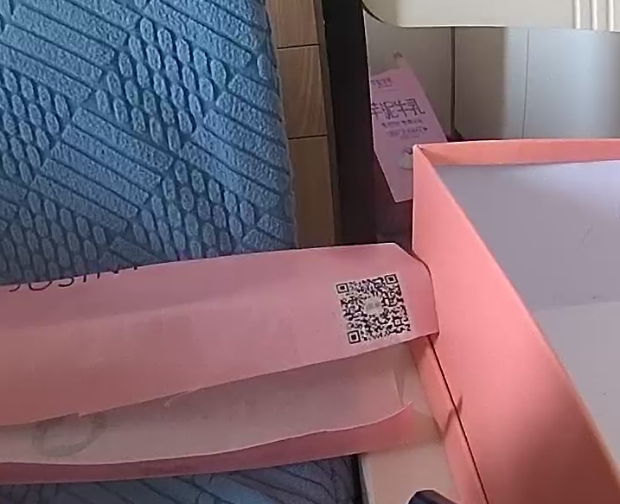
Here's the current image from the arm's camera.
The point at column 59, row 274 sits 0.365 meters from the camera.
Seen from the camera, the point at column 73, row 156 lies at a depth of 0.339 meters.
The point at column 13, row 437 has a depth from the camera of 0.291 meters.
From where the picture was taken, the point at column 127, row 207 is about 0.354 meters away.
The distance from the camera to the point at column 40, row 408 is 0.294 meters.
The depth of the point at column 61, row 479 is 0.272 meters.
